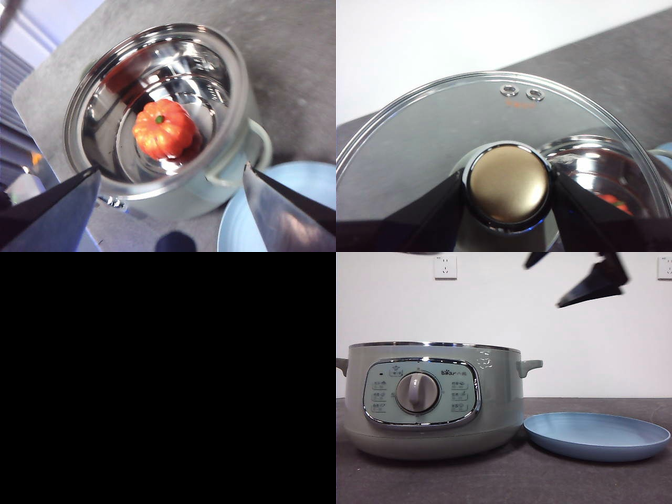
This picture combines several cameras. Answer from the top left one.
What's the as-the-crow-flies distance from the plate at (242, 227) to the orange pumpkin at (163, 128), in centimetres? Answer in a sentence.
My estimate is 15.8 cm.

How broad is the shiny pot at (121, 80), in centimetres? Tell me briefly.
Close to 22.8 cm.

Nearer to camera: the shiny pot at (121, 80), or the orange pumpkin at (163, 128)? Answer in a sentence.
The orange pumpkin is closest.

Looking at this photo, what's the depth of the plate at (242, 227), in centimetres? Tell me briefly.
29.7 cm, roughly.

